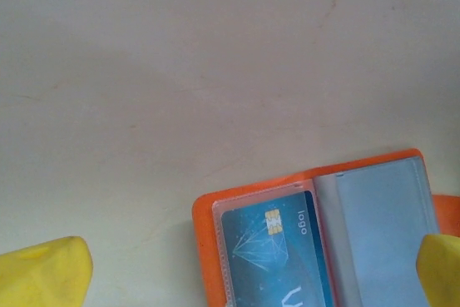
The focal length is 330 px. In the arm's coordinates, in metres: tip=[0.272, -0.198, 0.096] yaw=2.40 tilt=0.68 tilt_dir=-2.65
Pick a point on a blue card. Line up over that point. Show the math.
Blue card: pixel (277, 266)
Going straight down, the gripper lands at: (222, 232)
Offset right in the image ≈ 0.025 m
Offset up in the image ≈ -0.016 m
Image right, in the arm's axes = (cos(yaw), sin(yaw)) = (cos(2.40), sin(2.40)) = (-0.737, 0.675)
Image up, in the arm's axes = (-sin(yaw), cos(yaw)) = (-0.675, -0.737)
Move = offset right · image right + offset up · image up = 0.025 · (-0.737, 0.675) + (-0.016) · (-0.675, -0.737) = (-0.008, 0.029) m
New position = tip + move = (0.272, -0.198) + (-0.008, 0.029) = (0.264, -0.169) m
Distance to move = √((-0.008)² + 0.029²) = 0.030 m
Lined up before moving (within 0.02 m)? 0.030 ≥ 0.02, so no
